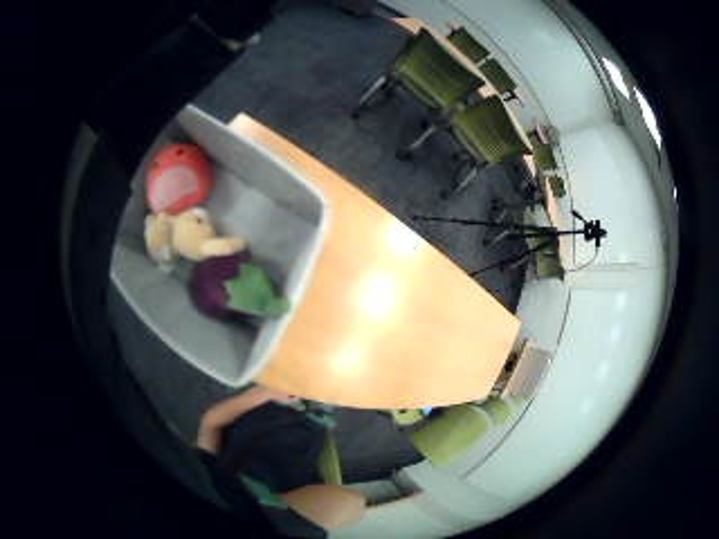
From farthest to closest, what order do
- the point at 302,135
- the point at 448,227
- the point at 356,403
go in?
the point at 448,227, the point at 302,135, the point at 356,403

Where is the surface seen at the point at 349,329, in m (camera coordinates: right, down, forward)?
(-0.031, 0.137, 0.317)

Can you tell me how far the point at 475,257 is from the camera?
139.5 cm

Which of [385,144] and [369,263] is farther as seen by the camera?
[385,144]

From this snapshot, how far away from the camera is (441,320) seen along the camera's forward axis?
396mm

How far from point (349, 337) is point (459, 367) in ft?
1.306

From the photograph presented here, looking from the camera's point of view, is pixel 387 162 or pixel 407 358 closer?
pixel 407 358

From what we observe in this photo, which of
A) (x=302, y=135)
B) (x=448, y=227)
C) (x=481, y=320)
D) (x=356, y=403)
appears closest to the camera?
(x=356, y=403)

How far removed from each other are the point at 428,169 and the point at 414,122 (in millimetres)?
505

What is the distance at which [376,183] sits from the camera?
3.608 ft

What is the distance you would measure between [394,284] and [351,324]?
11.9cm

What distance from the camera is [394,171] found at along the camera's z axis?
1.147 meters

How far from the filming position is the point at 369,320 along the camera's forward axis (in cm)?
33.0

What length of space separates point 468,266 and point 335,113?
166.8cm

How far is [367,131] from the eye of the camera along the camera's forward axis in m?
1.085

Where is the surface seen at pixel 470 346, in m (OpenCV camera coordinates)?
(0.336, 0.280, 0.445)

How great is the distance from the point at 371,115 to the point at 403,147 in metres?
0.374

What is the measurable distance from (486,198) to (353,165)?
4.683 feet

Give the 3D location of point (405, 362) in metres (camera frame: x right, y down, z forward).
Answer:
(0.099, 0.254, 0.368)

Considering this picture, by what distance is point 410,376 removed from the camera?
1.230ft

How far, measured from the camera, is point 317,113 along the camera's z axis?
96.9cm

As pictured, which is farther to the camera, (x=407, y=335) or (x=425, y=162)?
(x=425, y=162)

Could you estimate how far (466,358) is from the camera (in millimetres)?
442
